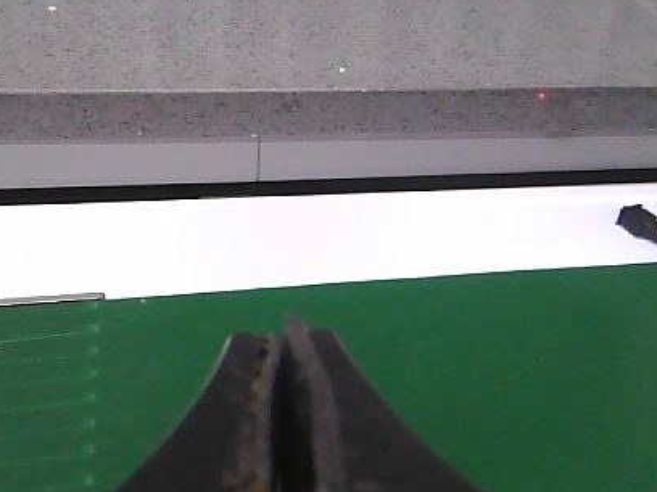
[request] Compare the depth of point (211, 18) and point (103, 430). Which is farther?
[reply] Point (211, 18), it's more distant.
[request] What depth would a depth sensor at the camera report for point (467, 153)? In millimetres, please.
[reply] I'd estimate 639 mm.
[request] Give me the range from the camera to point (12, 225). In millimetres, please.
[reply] Looks like 565 mm.
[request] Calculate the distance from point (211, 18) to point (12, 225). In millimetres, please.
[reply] Around 238 mm.
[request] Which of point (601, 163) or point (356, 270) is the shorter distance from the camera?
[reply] Point (356, 270) is the nearer one.
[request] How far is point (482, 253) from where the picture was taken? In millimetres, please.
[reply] Roughly 588 mm from the viewpoint.
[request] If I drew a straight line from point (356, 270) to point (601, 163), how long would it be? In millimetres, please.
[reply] 251 mm or so.
